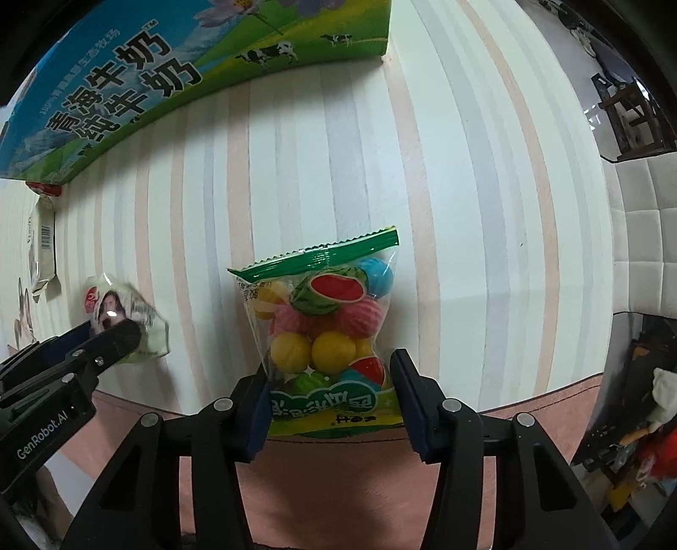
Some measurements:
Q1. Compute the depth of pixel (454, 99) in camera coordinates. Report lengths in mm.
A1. ~102 mm

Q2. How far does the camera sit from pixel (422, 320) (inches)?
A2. ~4.6 in

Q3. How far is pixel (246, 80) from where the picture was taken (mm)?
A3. ~110 mm

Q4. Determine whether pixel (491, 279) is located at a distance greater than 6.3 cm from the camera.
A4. yes

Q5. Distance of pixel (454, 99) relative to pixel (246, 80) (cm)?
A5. ~11.8 cm

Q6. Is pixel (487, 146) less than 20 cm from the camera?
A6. yes

